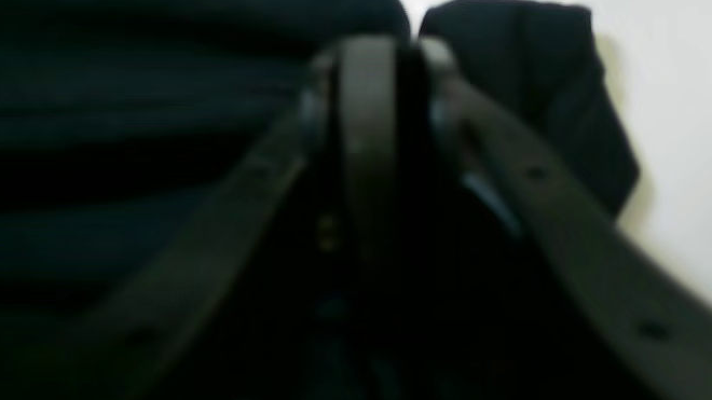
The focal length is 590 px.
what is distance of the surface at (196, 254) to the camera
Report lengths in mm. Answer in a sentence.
I'd say 72 millimeters.
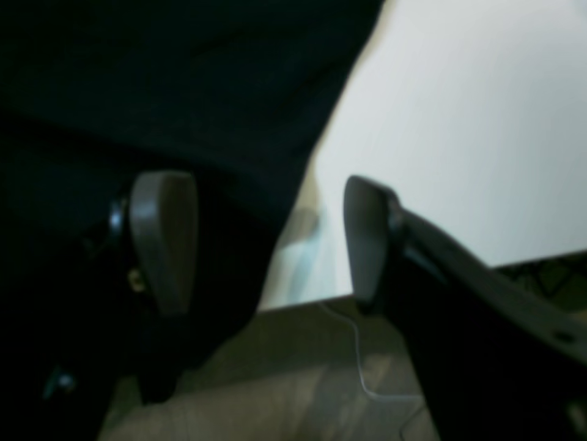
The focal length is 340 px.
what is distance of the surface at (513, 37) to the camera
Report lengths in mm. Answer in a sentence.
I'd say 138 millimeters.
